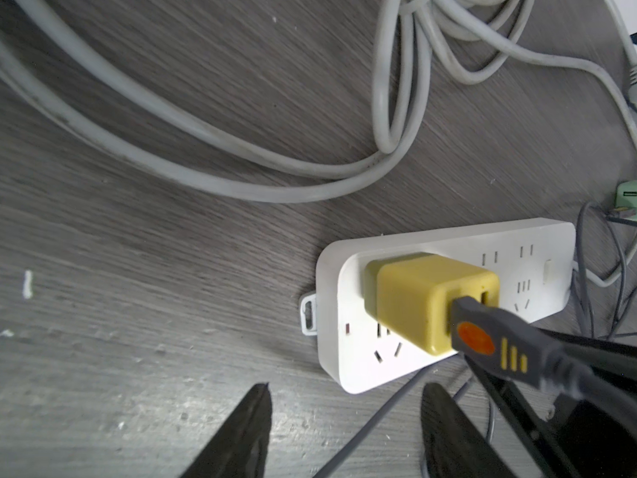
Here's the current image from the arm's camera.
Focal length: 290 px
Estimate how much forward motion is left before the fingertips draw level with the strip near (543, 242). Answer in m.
0.131m.
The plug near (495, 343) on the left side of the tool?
No.
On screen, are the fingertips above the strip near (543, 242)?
No.
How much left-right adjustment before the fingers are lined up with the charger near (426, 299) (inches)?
Right by 1.2in.
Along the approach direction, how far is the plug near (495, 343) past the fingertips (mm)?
12mm.
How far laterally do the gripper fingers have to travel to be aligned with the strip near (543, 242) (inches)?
Right by 6.1in.
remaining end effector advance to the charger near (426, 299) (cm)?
2.3cm.
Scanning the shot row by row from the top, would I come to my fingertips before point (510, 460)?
Yes.
